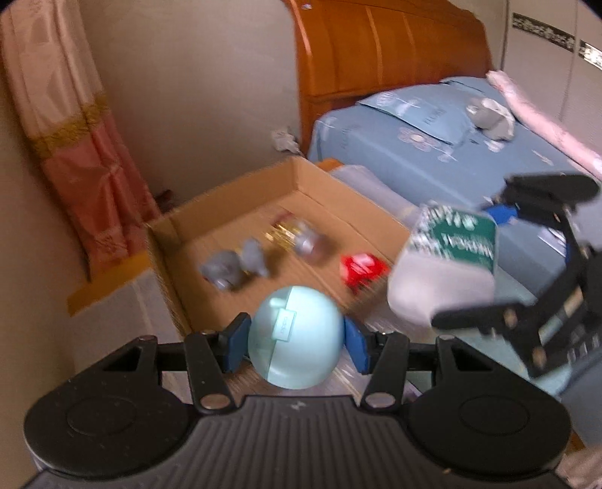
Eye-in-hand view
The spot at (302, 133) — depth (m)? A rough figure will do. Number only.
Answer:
1.08
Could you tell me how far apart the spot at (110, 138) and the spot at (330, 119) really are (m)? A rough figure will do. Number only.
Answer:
0.73
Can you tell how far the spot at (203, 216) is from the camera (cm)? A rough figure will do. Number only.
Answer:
37
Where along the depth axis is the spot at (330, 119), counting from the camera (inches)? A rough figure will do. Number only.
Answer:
36
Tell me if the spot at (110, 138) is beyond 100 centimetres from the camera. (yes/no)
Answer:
no
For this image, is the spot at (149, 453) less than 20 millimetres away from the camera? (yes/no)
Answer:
no
